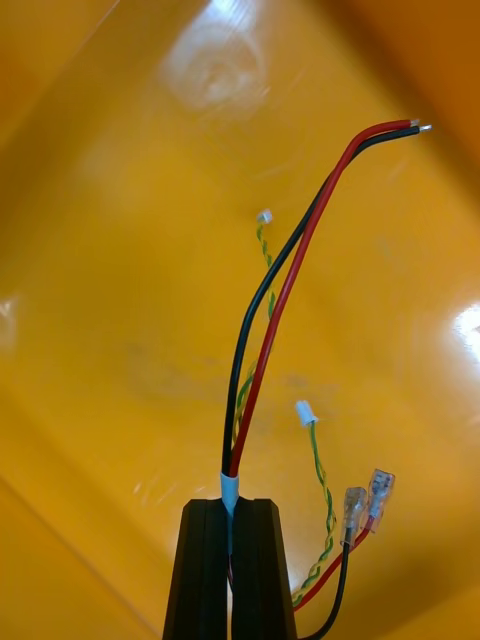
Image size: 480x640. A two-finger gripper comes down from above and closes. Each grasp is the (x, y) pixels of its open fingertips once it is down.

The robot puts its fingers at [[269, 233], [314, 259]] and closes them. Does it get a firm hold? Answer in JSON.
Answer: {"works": true}

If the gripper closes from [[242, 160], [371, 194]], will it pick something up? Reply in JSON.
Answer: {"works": false, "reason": "slips"}

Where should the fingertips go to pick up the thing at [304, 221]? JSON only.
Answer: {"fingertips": [[249, 245], [306, 275]]}

